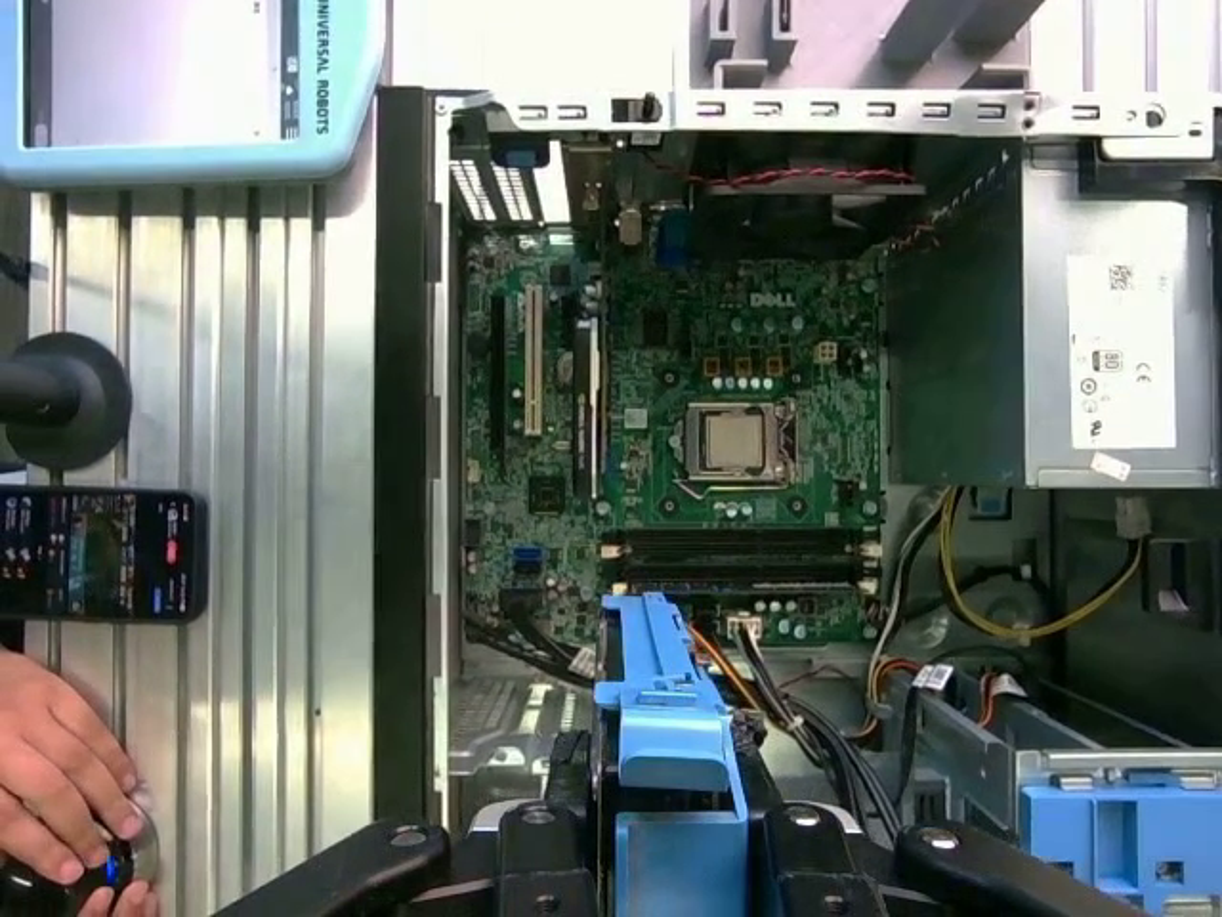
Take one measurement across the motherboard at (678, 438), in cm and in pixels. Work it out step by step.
Real span ~ 24.2 cm
Opposite edges: (467, 436), (881, 440)
Apparent span = sqrt((881 - 467)**2 + (440 - 436)**2) = 414 px
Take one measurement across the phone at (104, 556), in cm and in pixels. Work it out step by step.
Real span ~ 7.9 cm
Opposite edges: (104, 488), (104, 621)
Apparent span = 621 - 488 = 133 px
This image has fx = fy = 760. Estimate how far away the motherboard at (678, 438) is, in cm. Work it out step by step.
Depth = focal length * real span / apparent span = 760 * 24.2 / 414 = 44.4 cm
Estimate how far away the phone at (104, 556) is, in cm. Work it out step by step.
Depth = focal length * real span / apparent span = 760 * 7.9 / 133 = 45.1 cm
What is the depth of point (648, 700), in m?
0.14
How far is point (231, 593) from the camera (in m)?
0.46
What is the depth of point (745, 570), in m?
0.44
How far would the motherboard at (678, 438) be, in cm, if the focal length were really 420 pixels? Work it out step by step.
Depth = focal length * real span / apparent span = 420 * 24.2 / 414 = 24.6 cm
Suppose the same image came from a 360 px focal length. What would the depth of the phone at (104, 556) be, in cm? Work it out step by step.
Depth = focal length * real span / apparent span = 360 * 7.9 / 133 = 21.4 cm
